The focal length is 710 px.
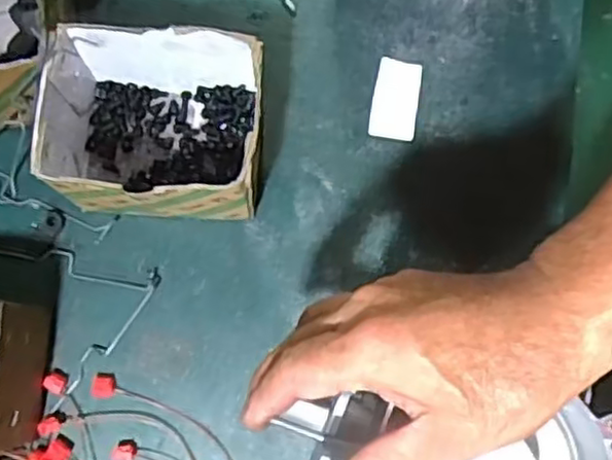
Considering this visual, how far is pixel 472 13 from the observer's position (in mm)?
575

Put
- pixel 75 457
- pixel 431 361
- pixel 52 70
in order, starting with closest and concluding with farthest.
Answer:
1. pixel 431 361
2. pixel 52 70
3. pixel 75 457

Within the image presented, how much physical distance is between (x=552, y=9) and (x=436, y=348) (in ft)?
1.311

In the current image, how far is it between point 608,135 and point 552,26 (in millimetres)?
784

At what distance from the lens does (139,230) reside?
21.08 inches

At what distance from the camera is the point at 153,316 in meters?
0.528

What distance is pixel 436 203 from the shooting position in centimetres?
54.8

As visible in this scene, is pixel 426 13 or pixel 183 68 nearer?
pixel 183 68

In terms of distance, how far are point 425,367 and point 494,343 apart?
2.9 cm

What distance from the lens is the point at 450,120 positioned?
0.562 m

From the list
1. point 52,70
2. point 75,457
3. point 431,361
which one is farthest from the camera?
point 75,457

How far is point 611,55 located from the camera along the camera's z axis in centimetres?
128.3

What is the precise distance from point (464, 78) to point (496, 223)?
0.120 m

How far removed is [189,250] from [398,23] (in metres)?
0.247

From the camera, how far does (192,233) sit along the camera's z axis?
1.763 ft

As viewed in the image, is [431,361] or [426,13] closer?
[431,361]

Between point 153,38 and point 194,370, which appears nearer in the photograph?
point 153,38

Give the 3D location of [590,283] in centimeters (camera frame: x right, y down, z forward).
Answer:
(11.2, 2.1, 28.3)

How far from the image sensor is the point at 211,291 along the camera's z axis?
0.537m

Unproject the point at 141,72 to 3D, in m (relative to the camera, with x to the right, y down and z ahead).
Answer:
(-0.124, -0.118, 0.532)

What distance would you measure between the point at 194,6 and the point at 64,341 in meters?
0.285

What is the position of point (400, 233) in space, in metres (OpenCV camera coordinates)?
(0.072, 0.002, 0.541)

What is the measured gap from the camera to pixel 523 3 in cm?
57.9
